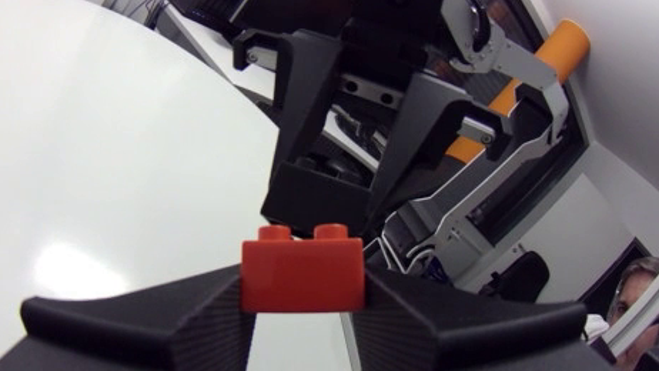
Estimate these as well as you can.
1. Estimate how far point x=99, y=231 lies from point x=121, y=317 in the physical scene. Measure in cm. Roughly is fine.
27
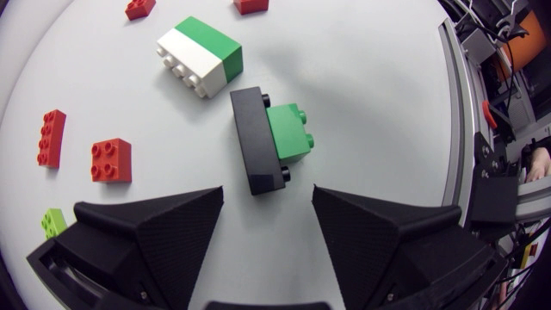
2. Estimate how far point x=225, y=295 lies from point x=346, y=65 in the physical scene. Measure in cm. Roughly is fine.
22
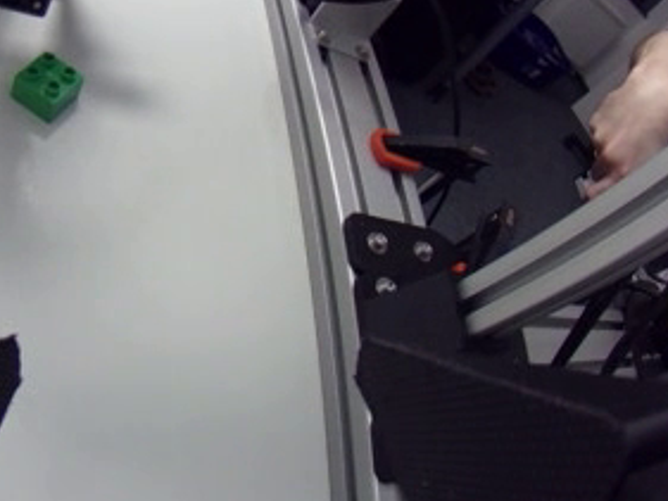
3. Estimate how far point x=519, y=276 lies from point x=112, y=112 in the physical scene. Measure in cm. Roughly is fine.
25
